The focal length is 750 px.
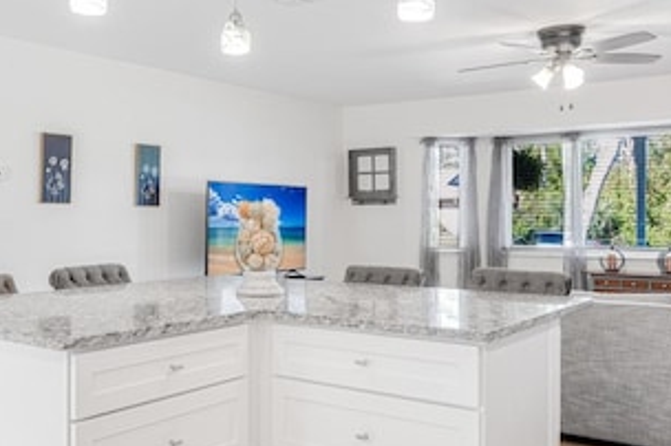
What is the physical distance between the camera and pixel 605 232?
7.51 meters

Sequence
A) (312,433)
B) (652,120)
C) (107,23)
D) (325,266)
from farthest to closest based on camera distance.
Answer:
(325,266) → (652,120) → (107,23) → (312,433)

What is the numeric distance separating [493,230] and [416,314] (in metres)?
5.25

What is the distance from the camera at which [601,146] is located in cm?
751

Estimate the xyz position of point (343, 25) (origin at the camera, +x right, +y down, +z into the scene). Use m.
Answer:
(0.03, -1.21, 4.73)

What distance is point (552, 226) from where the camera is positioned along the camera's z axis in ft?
25.1

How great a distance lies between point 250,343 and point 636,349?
2227 mm

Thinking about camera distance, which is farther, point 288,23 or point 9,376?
point 288,23

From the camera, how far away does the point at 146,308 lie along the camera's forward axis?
2.57 m

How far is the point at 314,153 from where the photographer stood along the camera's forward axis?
7790mm

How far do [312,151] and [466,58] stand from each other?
2373mm

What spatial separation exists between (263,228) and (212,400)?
0.72 meters

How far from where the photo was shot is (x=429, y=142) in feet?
25.5

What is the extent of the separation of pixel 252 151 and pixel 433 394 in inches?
192

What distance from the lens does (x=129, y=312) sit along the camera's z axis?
245 centimetres

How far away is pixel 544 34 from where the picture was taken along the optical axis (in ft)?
16.0

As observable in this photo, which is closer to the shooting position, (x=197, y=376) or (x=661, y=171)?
(x=197, y=376)

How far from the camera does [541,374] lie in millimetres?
2646

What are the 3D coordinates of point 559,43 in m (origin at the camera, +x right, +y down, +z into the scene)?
(1.37, -1.11, 4.89)

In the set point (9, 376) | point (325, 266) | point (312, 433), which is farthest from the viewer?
point (325, 266)

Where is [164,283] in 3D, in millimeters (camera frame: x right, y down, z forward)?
(-827, 293, 3552)

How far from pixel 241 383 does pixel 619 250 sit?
18.5 feet

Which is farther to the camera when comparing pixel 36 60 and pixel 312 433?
pixel 36 60
